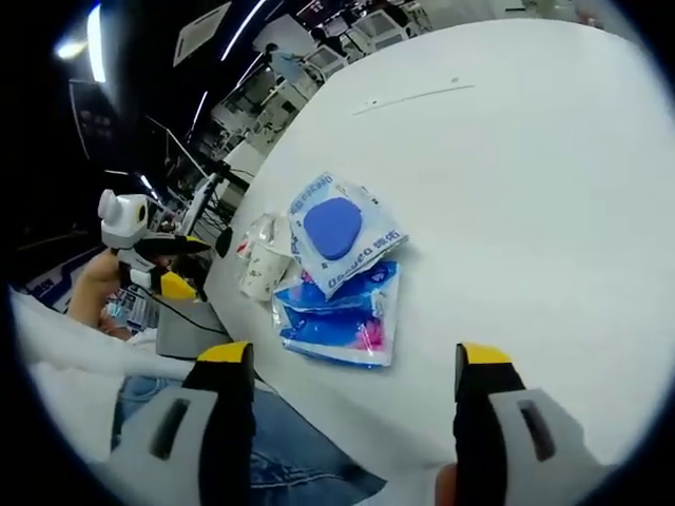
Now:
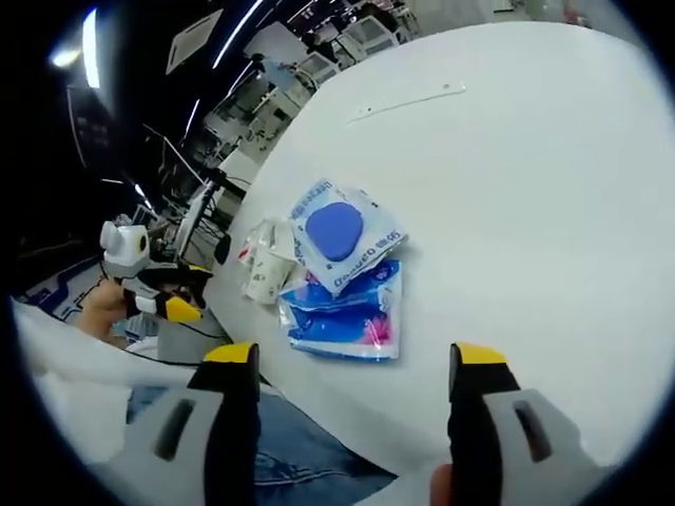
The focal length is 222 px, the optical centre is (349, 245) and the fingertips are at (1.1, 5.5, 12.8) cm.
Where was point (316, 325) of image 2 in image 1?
[309, 326]
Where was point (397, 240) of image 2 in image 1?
[396, 240]
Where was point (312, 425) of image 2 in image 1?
[306, 426]
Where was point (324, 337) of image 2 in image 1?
[316, 339]
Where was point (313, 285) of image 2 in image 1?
[308, 284]
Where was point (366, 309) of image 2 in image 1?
[359, 313]
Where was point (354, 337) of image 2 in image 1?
[347, 341]
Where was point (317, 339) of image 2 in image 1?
[310, 341]
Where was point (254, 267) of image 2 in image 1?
[251, 263]
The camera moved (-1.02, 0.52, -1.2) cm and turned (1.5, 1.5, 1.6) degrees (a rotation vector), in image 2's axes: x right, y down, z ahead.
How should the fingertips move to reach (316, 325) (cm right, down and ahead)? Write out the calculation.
In image 1: (309, 326)
Lens distortion: too large to triangulate
Depth ≈ 23.1 cm
Right of the camera ≈ -3.6 cm
Down from the camera ≈ 8.7 cm
Offset = (right, down, depth) − fingertips = (-3.6, 8.7, 23.1) − (1.1, 5.5, 12.8) = (-4.7, 3.2, 10.3) cm
Between the fingers? no
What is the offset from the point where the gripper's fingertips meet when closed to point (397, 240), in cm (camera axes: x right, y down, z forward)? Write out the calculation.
In image 1: (396, 240)
Lens distortion: small
With the camera's turn undone = (396, 240) rotated by (-1.5, -1.5, -1.6) degrees = (390, 245)
Parallax in x = 390 − 397 = -7 px, too small to triangulate
Depth ≈ 22.8 cm
Right of the camera = (x − centre x) × depth / focal length = (397 − 349) × 22.8 / 222 = 4.9 cm
Down from the camera = (y − centre y) × depth / focal length = (240 − 245) × 22.8 / 222 = -0.5 cm
Offset = (right, down, depth) − fingertips = (4.9, -0.5, 22.8) − (1.1, 5.5, 12.8) = (3.8, -6.0, 10.0) cm
Between the fingers? no
